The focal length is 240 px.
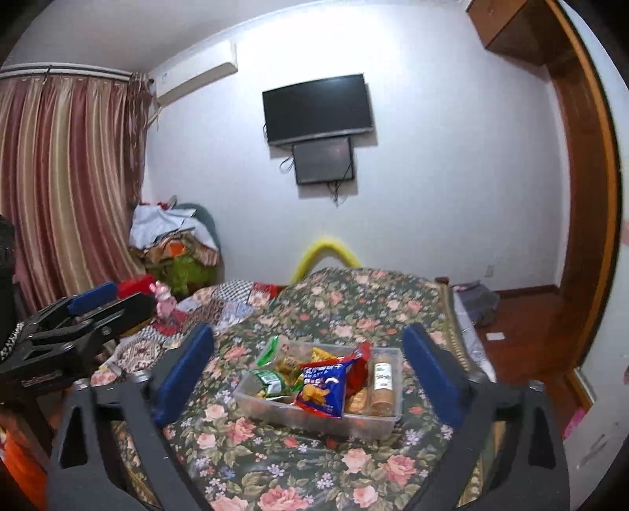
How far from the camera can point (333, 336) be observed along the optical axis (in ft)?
2.105

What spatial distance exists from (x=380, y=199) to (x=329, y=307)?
1.048m

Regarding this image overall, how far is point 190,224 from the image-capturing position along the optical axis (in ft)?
5.514

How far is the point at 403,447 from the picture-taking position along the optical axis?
0.267 meters

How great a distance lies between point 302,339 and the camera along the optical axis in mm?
627

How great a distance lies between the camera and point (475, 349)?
54.3cm

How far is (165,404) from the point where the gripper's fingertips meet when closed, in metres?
0.084

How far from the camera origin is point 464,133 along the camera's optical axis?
1.232 m

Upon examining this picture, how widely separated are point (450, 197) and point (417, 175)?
0.281m

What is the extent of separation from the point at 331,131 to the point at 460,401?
1608mm

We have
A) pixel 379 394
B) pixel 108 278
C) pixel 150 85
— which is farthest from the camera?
pixel 150 85

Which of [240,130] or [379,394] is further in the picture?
[240,130]

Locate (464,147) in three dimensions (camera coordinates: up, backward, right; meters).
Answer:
(0.769, -1.266, 1.067)

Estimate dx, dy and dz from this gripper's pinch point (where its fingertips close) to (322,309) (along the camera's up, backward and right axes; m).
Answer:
(-0.117, -0.624, 0.047)

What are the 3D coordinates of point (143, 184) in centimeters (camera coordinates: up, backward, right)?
(74.2, -187.7, -158.7)

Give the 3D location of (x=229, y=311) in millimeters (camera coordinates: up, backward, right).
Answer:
(-255, -1160, -389)

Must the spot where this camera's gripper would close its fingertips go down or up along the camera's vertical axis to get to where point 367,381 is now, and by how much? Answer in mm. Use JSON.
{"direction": "down", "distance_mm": 157}

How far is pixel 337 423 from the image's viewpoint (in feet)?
0.958

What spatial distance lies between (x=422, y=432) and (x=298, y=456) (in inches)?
7.63

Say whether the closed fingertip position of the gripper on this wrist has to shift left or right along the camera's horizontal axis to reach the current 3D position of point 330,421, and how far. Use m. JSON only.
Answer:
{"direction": "right", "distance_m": 0.031}

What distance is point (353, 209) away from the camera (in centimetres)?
161.0

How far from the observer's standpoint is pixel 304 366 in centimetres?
36.6

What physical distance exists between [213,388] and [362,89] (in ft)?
5.547

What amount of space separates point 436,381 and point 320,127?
63.42 inches

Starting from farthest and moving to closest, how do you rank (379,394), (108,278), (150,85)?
(150,85) > (108,278) > (379,394)

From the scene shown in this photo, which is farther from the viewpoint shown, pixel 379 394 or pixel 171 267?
pixel 171 267
